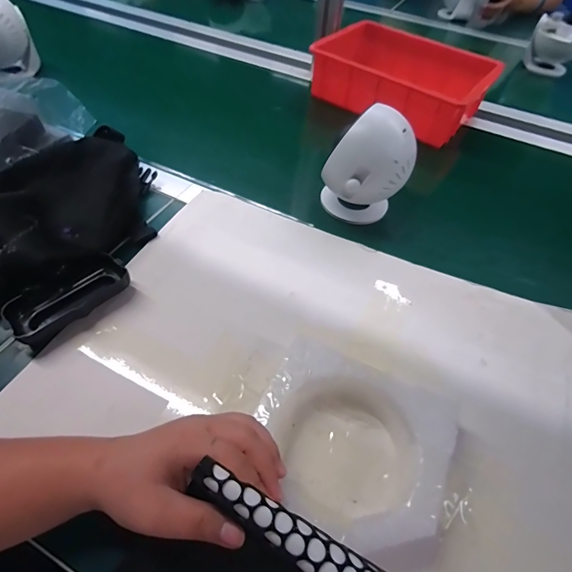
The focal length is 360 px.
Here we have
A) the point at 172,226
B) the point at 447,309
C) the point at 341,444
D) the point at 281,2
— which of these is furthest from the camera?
the point at 281,2

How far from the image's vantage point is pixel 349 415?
32.2cm

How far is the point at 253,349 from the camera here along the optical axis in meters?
0.353

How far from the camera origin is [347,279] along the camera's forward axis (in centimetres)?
41.3

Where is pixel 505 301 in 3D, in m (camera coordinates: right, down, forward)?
(0.244, 0.017, 0.401)

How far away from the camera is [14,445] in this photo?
25.0cm

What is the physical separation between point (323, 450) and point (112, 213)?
330 mm

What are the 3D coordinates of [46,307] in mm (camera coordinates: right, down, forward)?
(-240, 22, 361)

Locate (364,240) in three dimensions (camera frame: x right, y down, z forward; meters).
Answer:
(0.104, -0.059, 0.475)

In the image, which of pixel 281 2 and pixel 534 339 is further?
pixel 281 2

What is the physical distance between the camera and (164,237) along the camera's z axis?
1.433 ft

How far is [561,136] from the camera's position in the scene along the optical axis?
66.3cm

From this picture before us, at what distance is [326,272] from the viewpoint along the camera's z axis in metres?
0.417

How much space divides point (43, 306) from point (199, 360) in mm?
169

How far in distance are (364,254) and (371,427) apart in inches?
8.00

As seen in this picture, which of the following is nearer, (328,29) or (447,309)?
(447,309)

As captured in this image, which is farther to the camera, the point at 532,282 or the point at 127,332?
the point at 532,282

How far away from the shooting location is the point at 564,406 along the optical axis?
1.096 feet

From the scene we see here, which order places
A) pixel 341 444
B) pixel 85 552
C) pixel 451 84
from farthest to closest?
pixel 451 84 → pixel 341 444 → pixel 85 552

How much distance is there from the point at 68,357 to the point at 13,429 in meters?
0.070

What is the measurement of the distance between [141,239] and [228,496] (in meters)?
0.317

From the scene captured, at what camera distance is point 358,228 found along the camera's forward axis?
48.7cm

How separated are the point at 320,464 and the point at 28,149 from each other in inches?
18.88
